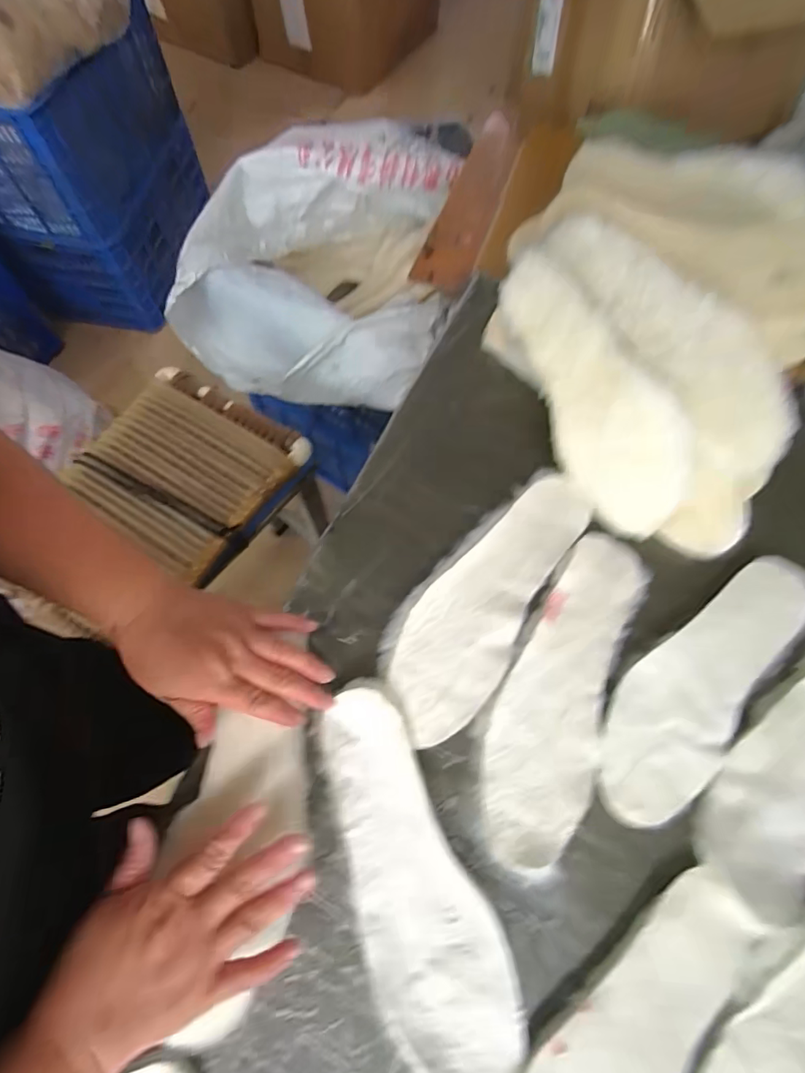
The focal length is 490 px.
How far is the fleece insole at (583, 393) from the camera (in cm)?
43.7
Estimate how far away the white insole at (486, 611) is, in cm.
43.5
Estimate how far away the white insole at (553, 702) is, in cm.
41.3
